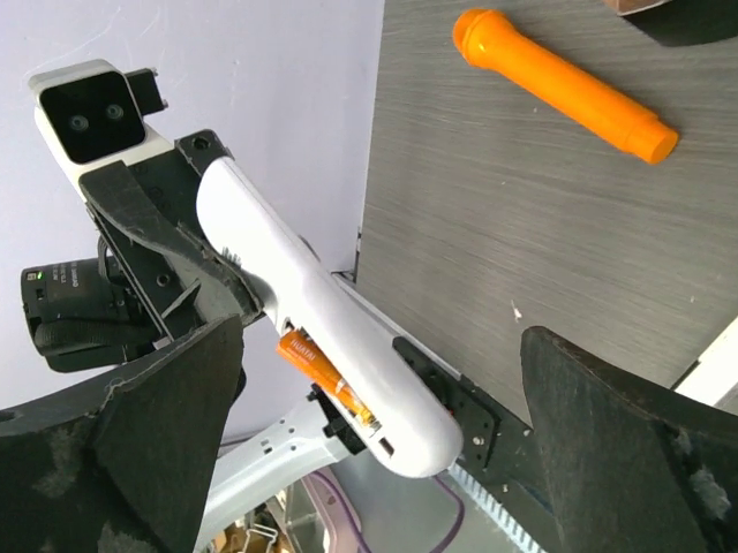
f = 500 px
Q: L/R offset to the orange battery at pixel (x=299, y=350) from the tips? (Unit: cm)
A: 2.9 to the left
Q: Fingertips to the orange marker at pixel (x=496, y=48): how far? (Unit: cm) Number only.
A: 35.9
Q: How far should I advance the hand so its fingertips are level with the orange battery at pixel (x=299, y=350)? (Unit: cm) Number only.
A: 1.2
